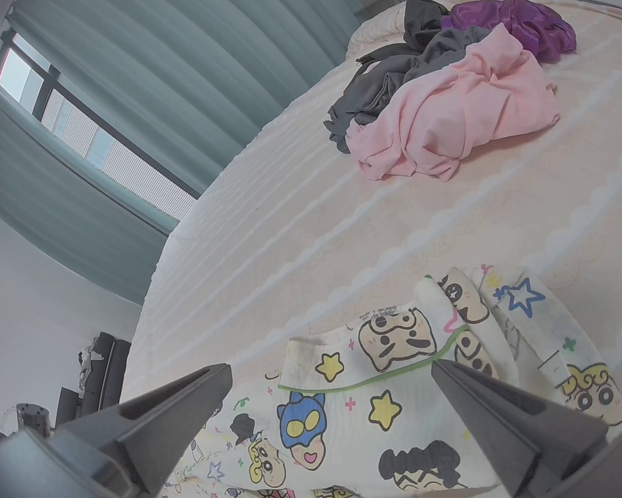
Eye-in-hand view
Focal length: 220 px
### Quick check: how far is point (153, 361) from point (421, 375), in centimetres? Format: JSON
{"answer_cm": 63.5}

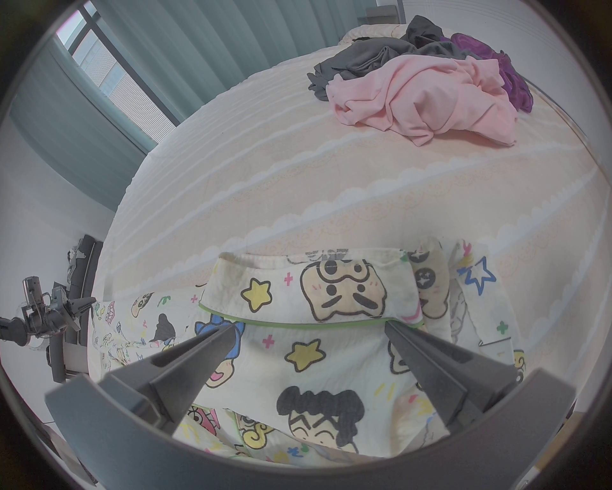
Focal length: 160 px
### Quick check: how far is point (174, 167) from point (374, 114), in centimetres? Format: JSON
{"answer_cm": 46.5}

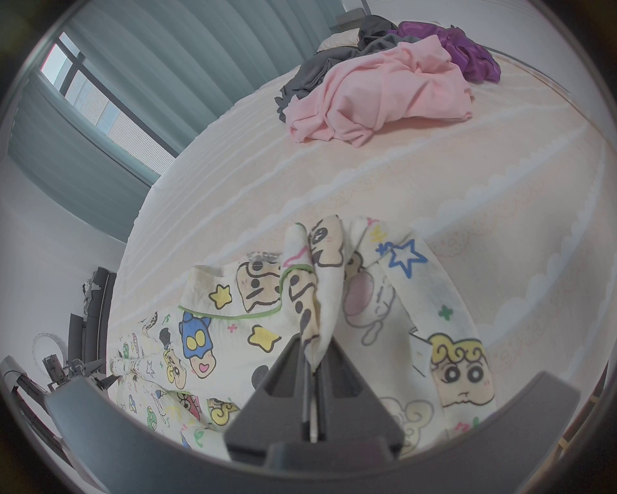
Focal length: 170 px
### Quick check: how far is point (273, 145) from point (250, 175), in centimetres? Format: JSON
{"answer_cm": 6.4}

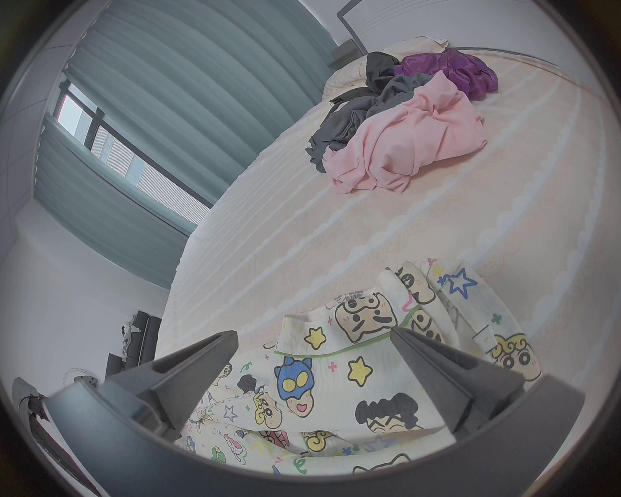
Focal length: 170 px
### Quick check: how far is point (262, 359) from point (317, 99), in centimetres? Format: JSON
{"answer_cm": 168.4}

